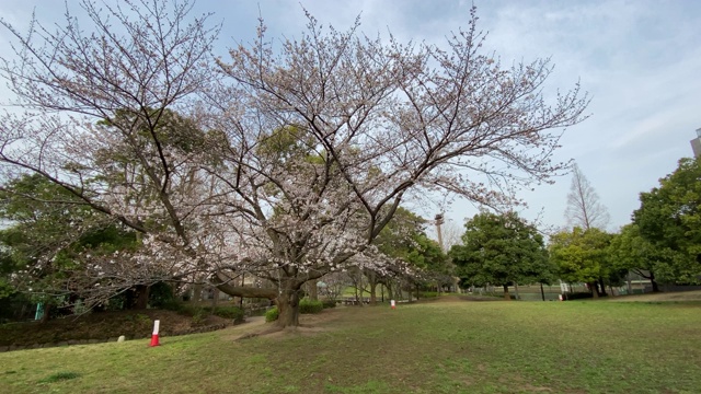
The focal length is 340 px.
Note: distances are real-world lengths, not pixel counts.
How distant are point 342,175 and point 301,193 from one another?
4.37 ft

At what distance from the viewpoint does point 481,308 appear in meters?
14.7

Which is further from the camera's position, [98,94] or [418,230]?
[418,230]

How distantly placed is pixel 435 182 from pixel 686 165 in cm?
1339

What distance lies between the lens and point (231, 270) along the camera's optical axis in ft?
25.1

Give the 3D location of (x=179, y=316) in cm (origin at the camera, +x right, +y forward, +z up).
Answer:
(-785, 1538, -549)

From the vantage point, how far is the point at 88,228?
7645 millimetres

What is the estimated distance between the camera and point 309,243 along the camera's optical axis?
731 cm

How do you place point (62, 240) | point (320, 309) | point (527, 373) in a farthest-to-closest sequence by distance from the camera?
point (320, 309) → point (62, 240) → point (527, 373)

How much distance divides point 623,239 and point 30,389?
23580 millimetres

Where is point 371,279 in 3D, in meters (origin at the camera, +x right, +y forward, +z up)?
(1.33, 20.97, -5.16)

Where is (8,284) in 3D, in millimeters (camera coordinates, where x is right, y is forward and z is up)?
(-10601, 10406, -2697)

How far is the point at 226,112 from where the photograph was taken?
700 cm

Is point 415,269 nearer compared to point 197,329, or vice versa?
point 197,329

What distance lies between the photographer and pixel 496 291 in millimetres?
32312

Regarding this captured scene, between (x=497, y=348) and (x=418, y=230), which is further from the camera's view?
(x=418, y=230)

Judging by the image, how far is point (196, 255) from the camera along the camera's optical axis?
6.71 metres

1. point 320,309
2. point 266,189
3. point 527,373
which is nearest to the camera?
point 527,373

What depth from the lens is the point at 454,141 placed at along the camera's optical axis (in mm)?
6102

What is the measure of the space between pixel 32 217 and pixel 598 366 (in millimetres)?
14416

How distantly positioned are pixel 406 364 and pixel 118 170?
29.6 ft

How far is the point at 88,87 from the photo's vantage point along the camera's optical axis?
18.2 feet

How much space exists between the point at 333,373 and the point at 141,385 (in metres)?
2.64
